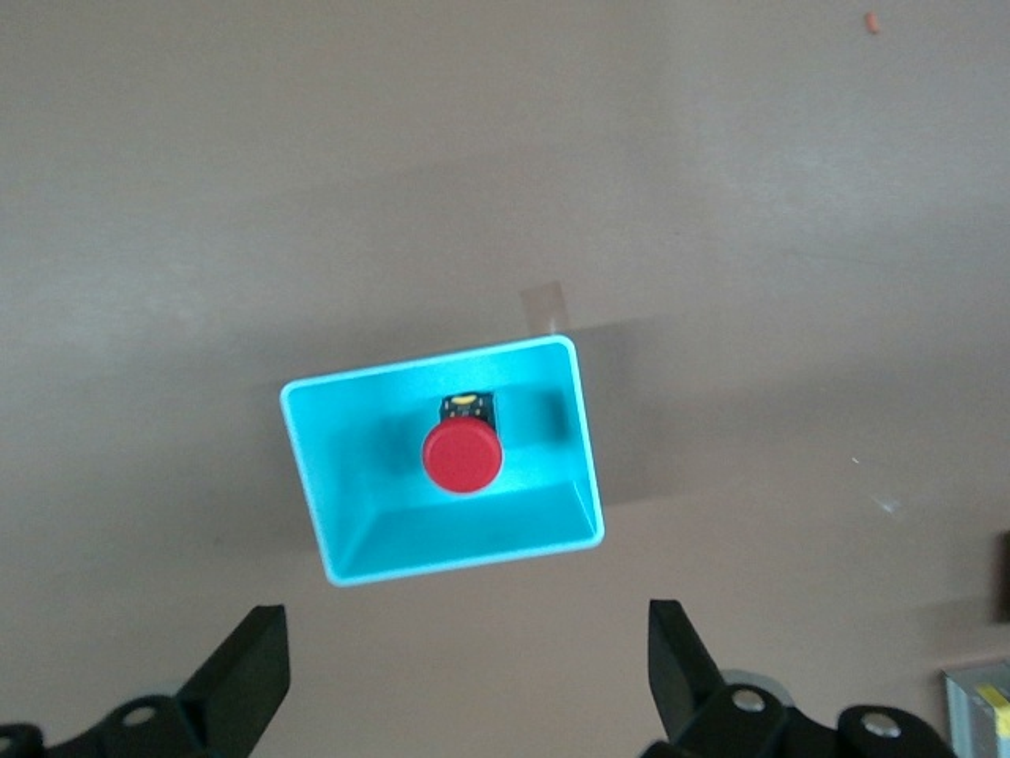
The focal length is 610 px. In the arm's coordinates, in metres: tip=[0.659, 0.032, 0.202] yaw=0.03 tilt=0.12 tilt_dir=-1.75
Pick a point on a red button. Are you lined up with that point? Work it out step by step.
Red button: at (461, 457)
Spot straight below the gripper: (495, 461)
Gap right in the picture ≈ -0.016 m
Gap up in the picture ≈ 0.002 m
Picture right, in the arm's axes = (cos(yaw), sin(yaw)) = (cos(0.03), sin(0.03)) = (1.000, 0.030)
Picture up, in the arm's axes = (-sin(yaw), cos(yaw)) = (-0.030, 1.000)
Move = gap right × picture right + gap up × picture up = -0.016 × (1.000, 0.030) + 0.002 × (-0.030, 1.000) = (-0.016, 0.002) m
Target = tip + move = (0.659, 0.032) + (-0.016, 0.002) = (0.643, 0.034) m
Length of the move = √((-0.016)² + 0.002²) = 0.016 m
Lined up (within 0.02 m)? 0.016 < 0.02, so yes
